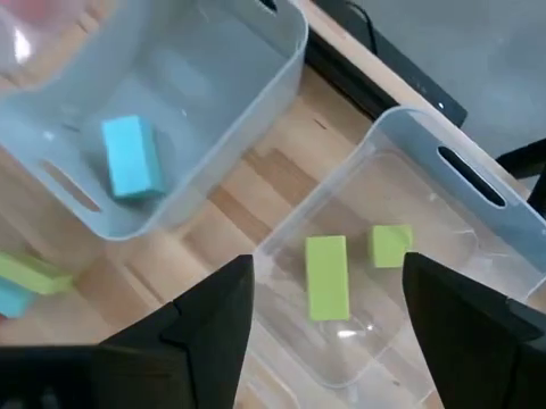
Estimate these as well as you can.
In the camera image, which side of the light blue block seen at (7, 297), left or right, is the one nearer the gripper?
Right

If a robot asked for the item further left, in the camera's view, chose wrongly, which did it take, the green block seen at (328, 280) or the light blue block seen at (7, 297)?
The green block

